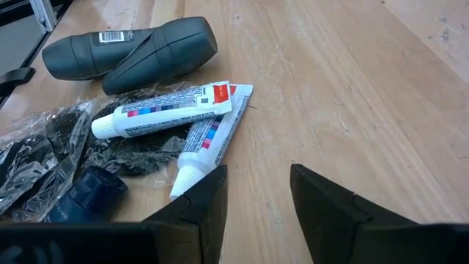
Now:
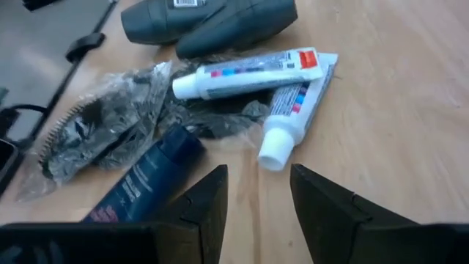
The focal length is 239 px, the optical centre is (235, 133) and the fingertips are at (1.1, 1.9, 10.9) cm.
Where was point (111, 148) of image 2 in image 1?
[25, 198]
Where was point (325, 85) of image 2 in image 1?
[238, 116]
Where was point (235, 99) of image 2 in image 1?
[155, 135]
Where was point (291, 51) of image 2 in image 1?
[207, 86]
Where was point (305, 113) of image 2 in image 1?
[215, 147]
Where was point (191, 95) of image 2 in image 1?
[111, 135]
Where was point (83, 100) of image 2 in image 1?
[1, 144]
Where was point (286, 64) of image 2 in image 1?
[200, 99]
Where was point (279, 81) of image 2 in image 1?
[192, 117]
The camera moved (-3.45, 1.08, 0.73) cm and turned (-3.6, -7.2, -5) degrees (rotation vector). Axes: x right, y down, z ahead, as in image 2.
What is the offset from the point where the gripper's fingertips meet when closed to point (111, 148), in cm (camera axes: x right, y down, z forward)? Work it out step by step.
Same point in image 1: (25, 198)
Lens distortion: small
Without the rotation = (25, 198) rotated by (3.6, 7.2, 5) degrees = (72, 162)
Parallax in x = 72 - 111 = -39 px
Pixels from centre = 72 - 235 = -163 px
Depth = (focal length · move right - pixels from centre · move ahead) / parallax = (239 · (-3.45) - (-163) · 0.73) / (-39) = (-824.55 - (-118.99)) / (-39) = -705.56 / (-39) = 18.1 cm
Right of the camera = (x - centre x) · depth / focal length = (111 - 235) · 18.1 / 239 = -9.4 cm
Down from the camera = (y - centre y) · depth / focal length = (148 - 133) · 18.1 / 239 = 1.1 cm
Offset = (right, down, depth) - fingertips = (-9.4, 1.1, 18.1) - (1.1, 1.9, 10.9) = (-10.5, -0.8, 7.2) cm
Between the fingers? no
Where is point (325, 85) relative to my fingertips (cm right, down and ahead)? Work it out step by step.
Same point in image 1: (238, 116)
Lens distortion: small
Without the rotation = (238, 116) rotated by (3.6, 7.2, 5) degrees = (271, 102)
Parallax in x = 271 - 325 = -54 px
Pixels from centre = 271 - 235 = 36 px
Depth = (focal length · move right - pixels from centre · move ahead) / parallax = (239 · (-3.45) - 36 · 0.73) / (-54) = (-824.55 - 26.28) / (-54) = -850.83 / (-54) = 15.8 cm
Right of the camera = (x - centre x) · depth / focal length = (325 - 235) · 15.8 / 239 = 5.9 cm
Down from the camera = (y - centre y) · depth / focal length = (85 - 133) · 15.8 / 239 = -3.2 cm
Offset = (right, down, depth) - fingertips = (5.9, -3.2, 15.8) - (1.1, 1.9, 10.9) = (4.8, -5.1, 4.9) cm
Between the fingers? no
